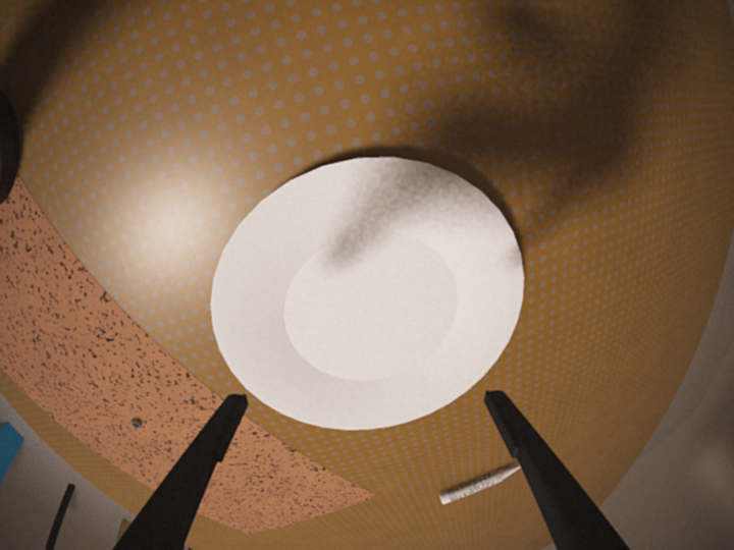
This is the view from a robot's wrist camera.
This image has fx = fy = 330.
Prompt: What's the distance to the plate at 367,293 from the camera position? Reply in plain English.
Response: The scene depth at the plate at 367,293 is 0.20m.

Prompt: What's the front-to-back distance from the nut at 136,423 to the marker at 476,484, relative to the camera? Reply in plain English.
Response: Compared with the nut at 136,423, the marker at 476,484 is farther from the lens by 0.11m.

Prompt: Note to self: check how much farther the point at 622,356 is from the camera than the point at 454,15. Reply in plain English.
Response: The distance from the camera to the point at 622,356 exceeds that to the point at 454,15 by 0.16m.

